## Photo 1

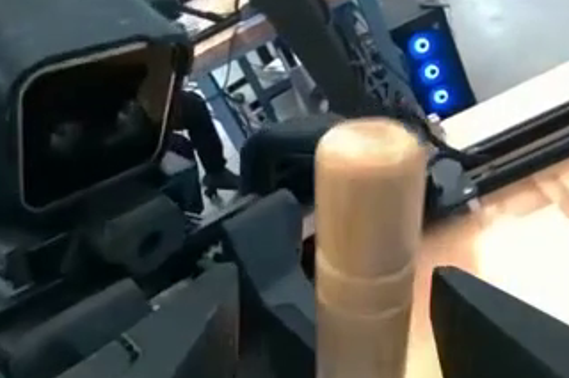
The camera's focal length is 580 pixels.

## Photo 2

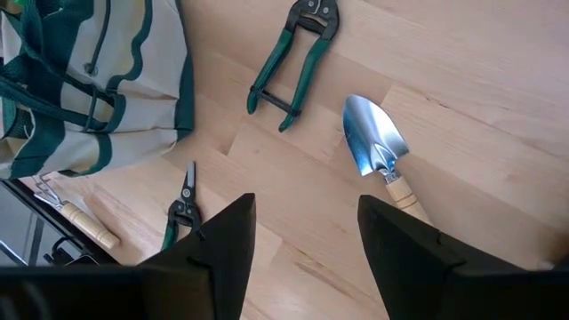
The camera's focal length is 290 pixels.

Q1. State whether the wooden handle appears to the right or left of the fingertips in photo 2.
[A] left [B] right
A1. A

